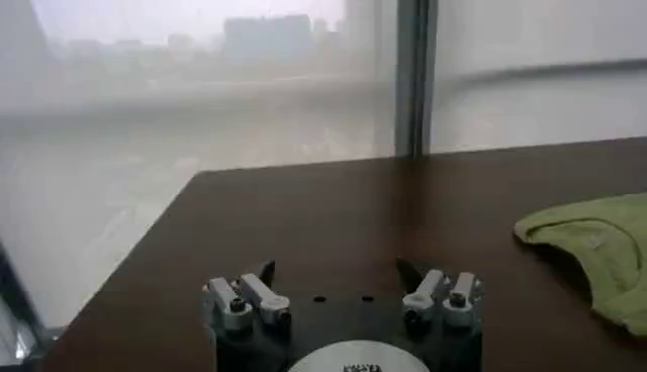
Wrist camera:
If I'm looking through this camera, how far away is the surface at (x=125, y=61)?
78.4 centimetres.
the depth at the surface at (x=502, y=121)?
91.2 centimetres.
I want the one farther from the camera, the surface at (x=556, y=337) or the surface at (x=595, y=53).
The surface at (x=595, y=53).
Any idea how far the surface at (x=556, y=337) is from the surface at (x=125, y=61)?
93.5 centimetres.
how far away is the surface at (x=238, y=34) from the camera in this shot
77.6 centimetres.
is the camera less than 90 centimetres away from the surface at (x=501, y=206)
True or false?
True.
